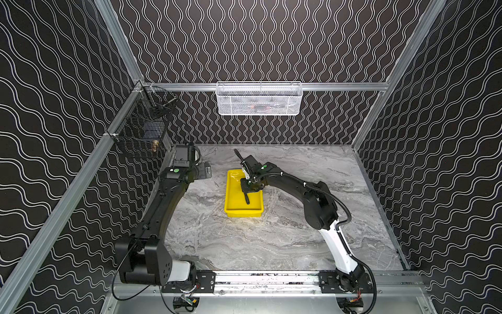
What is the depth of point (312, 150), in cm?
119.9
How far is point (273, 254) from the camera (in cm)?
83.1
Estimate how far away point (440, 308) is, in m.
0.69
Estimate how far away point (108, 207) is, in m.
0.75
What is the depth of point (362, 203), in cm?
98.2
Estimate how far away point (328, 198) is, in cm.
61.0
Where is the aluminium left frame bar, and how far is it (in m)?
(57, 207), 0.533 m
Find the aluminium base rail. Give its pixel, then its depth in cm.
(227, 282), 77.2 cm
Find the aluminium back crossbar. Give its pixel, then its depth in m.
(162, 87), 0.938 m
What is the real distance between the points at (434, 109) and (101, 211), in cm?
126.5
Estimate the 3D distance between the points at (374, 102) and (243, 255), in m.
1.01
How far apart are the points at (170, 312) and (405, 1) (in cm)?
142.1
